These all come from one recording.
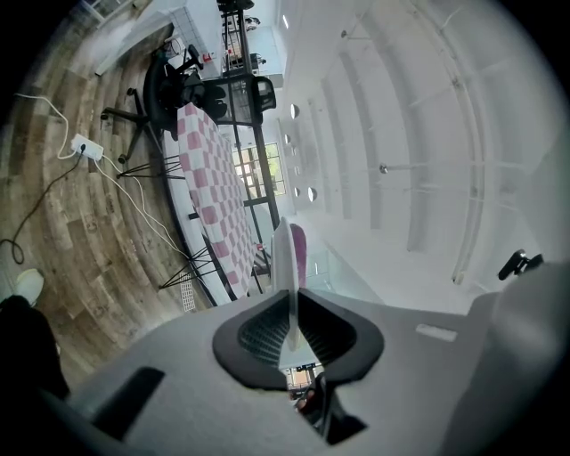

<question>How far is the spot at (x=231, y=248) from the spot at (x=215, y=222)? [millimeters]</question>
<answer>roughly 188 mm</answer>
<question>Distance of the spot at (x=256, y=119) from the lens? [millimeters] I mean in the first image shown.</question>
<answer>roughly 963 mm</answer>
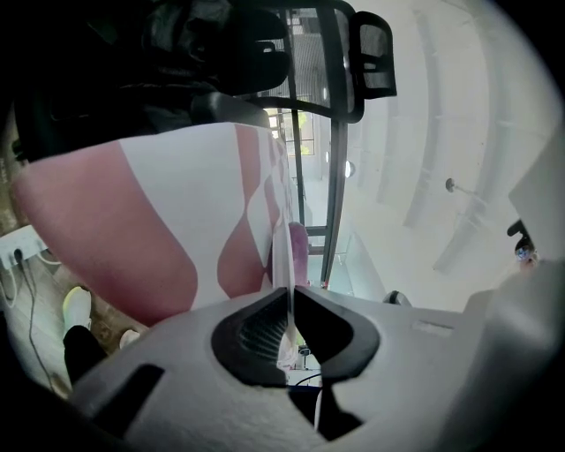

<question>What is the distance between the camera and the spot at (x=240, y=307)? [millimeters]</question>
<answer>roughly 75 mm</answer>
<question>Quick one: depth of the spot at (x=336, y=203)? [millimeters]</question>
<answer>roughly 765 mm</answer>
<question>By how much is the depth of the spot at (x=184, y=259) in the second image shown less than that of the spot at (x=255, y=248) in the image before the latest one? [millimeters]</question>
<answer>1221 mm</answer>
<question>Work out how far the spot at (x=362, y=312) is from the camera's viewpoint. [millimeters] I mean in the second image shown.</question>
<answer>roughly 61 mm</answer>
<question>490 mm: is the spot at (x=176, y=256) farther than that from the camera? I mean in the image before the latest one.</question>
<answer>yes</answer>
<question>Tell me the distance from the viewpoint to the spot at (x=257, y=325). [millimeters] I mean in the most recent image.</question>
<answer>roughly 70 mm</answer>
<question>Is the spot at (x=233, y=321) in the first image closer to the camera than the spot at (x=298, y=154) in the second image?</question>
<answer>yes</answer>
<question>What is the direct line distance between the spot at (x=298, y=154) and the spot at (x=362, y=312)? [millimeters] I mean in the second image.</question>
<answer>roughly 722 mm</answer>
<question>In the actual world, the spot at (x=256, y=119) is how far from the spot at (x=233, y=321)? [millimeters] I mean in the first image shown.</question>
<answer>roughly 1355 mm</answer>
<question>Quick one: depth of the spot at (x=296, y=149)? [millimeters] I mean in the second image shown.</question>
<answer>roughly 633 mm</answer>
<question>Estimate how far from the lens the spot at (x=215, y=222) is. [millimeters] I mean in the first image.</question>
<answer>roughly 639 mm</answer>
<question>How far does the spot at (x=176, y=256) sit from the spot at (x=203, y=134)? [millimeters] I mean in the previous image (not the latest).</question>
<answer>roughly 1182 mm</answer>
